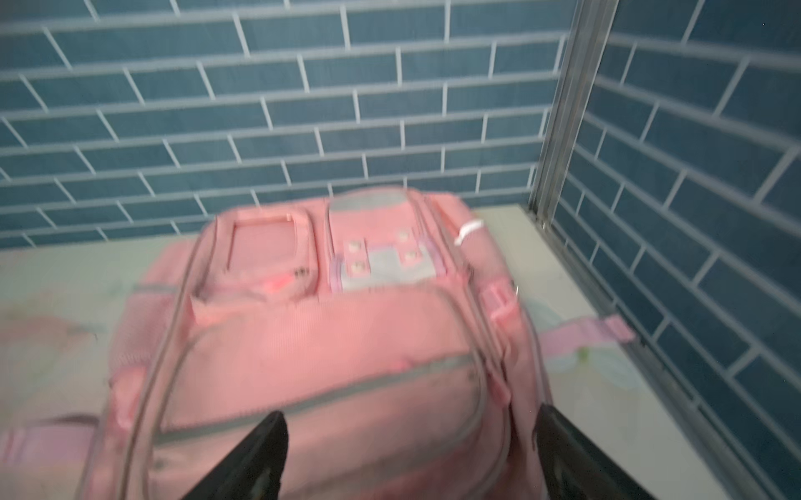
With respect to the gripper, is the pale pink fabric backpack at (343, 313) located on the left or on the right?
To grasp the pale pink fabric backpack at (343, 313), the jaws have to slide left.

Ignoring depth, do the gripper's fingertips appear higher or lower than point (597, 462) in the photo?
The gripper's fingertips are higher in the photo.

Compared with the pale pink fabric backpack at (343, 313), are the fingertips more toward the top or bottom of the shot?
The fingertips are closer to the bottom edge than the pale pink fabric backpack at (343, 313).

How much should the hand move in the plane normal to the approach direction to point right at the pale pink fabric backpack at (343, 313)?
In the gripper's own frame, pointing the fingers straight at the pale pink fabric backpack at (343, 313) calls for a shift of 56 mm to the left and 64 mm down.

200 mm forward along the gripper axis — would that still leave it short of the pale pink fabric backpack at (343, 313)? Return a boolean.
False

